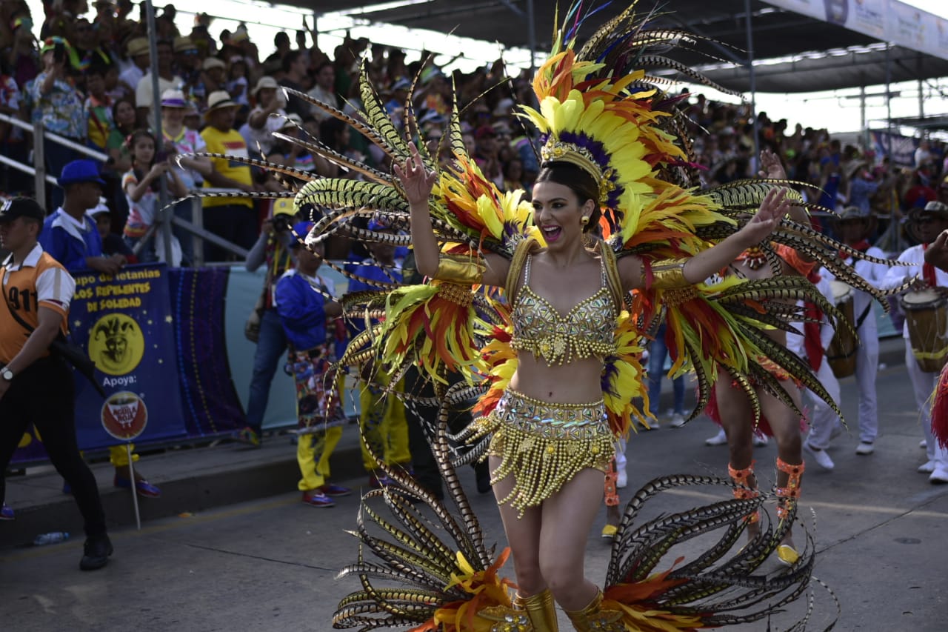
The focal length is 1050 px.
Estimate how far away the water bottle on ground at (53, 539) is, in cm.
675.4
